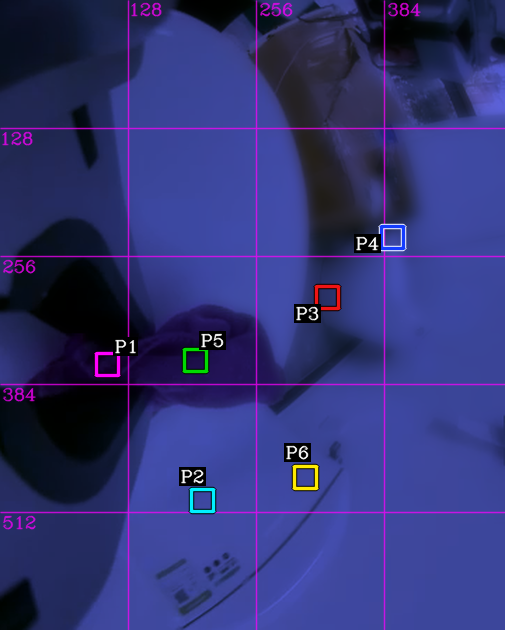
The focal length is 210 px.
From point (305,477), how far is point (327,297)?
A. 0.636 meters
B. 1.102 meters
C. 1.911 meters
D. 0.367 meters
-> B
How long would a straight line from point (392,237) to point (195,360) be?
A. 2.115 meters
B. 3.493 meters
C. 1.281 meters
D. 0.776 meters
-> C
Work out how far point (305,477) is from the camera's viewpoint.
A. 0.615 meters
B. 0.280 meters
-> B
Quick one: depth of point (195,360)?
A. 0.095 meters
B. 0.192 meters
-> A
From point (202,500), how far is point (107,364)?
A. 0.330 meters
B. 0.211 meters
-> A
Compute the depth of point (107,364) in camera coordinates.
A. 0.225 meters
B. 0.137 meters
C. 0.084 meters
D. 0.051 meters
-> C
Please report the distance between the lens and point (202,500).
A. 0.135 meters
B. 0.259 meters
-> B
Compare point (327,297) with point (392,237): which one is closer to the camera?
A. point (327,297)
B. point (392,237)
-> B
